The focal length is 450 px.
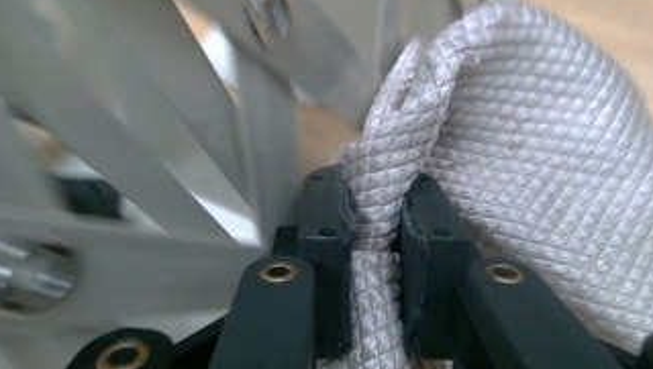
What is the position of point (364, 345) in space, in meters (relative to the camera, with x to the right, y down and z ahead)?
(0.007, 0.029, 0.078)

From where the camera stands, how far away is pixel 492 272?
7.2 cm

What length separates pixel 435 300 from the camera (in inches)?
3.04

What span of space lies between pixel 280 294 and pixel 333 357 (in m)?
0.020

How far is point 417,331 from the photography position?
7.9 centimetres

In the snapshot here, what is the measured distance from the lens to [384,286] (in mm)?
85

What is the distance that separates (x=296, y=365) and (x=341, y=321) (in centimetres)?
2.5

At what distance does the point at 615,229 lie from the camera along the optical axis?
0.334ft

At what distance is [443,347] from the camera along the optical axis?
7.9 cm

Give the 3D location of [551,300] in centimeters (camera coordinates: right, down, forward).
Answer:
(3.3, 1.7, 6.4)

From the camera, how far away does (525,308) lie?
0.062m

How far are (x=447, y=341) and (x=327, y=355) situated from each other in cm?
2.2

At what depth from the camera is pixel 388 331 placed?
0.080 m

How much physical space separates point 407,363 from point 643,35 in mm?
153

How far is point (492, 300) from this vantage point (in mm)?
64

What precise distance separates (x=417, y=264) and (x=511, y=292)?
0.057ft

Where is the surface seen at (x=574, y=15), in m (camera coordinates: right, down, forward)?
(0.096, -0.066, 0.171)

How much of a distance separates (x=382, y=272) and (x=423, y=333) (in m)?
0.014
